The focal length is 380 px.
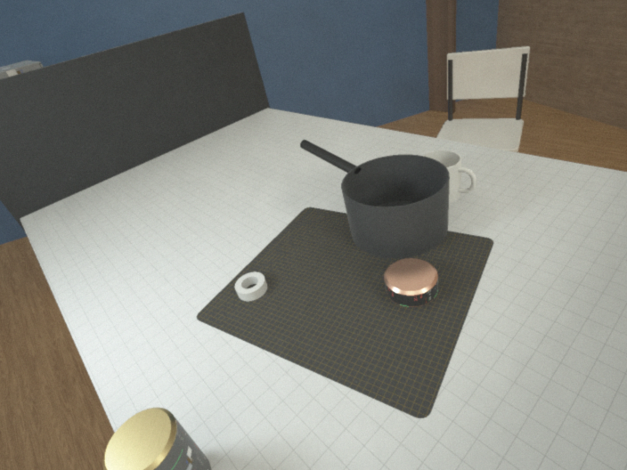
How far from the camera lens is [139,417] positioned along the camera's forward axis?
415 millimetres

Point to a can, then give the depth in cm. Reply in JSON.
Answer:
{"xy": [411, 282], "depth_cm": 58.9}

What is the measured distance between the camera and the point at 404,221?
639 millimetres

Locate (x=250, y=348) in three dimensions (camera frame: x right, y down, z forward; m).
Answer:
(-0.098, 0.177, 0.600)

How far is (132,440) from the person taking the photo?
1.300ft

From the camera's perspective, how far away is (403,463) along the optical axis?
0.424 metres

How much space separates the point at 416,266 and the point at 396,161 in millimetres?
265

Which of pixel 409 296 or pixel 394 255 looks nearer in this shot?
pixel 409 296

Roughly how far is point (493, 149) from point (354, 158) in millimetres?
368

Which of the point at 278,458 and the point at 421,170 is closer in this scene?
the point at 278,458

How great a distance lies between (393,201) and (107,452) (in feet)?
2.166

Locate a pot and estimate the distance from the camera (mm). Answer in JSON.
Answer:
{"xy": [394, 190], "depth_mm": 823}

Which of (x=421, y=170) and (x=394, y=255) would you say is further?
(x=421, y=170)

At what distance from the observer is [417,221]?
642 millimetres

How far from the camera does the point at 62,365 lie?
1975mm

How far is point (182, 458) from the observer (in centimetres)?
40.1

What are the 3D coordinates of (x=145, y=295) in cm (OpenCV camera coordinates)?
(-33.2, 11.8, 76.4)

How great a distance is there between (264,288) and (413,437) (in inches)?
13.86

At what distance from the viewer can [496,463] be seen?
15.89 inches
